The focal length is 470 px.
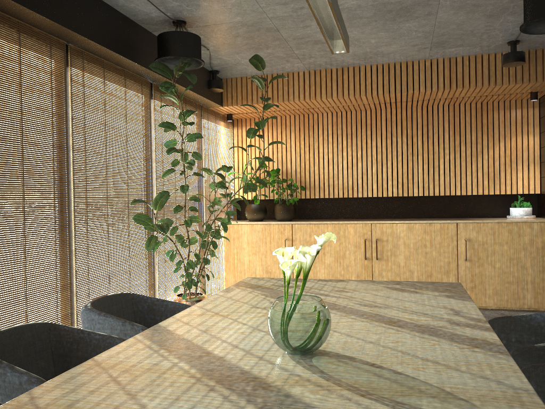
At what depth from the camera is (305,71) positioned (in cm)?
687

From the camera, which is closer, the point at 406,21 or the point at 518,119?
the point at 406,21

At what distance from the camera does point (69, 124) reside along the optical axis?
14.0 ft

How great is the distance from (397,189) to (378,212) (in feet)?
1.58

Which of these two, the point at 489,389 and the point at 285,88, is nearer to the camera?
the point at 489,389

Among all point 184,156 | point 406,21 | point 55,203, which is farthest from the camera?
point 184,156

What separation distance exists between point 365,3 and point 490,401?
3918 millimetres

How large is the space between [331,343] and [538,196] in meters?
6.28

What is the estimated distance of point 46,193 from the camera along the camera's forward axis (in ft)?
12.9

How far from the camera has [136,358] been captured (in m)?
2.12

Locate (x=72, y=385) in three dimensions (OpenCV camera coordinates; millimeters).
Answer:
(-772, 698, 1819)

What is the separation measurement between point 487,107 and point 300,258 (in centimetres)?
628

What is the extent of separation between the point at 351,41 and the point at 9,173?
3974 mm

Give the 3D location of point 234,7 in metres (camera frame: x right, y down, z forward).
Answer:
(-0.37, -1.90, 4.57)

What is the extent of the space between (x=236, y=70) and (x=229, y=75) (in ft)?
0.93

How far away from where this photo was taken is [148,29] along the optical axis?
5084 mm

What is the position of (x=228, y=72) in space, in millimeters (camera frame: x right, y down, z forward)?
(-649, -1922, 6887)

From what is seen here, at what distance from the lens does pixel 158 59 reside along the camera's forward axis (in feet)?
15.6

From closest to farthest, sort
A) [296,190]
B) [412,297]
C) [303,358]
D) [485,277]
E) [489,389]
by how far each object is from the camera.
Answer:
[489,389] → [303,358] → [412,297] → [485,277] → [296,190]

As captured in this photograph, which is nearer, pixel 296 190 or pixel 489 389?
pixel 489 389

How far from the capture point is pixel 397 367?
6.38 feet

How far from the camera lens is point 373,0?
448 cm

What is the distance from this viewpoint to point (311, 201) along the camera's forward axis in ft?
27.0
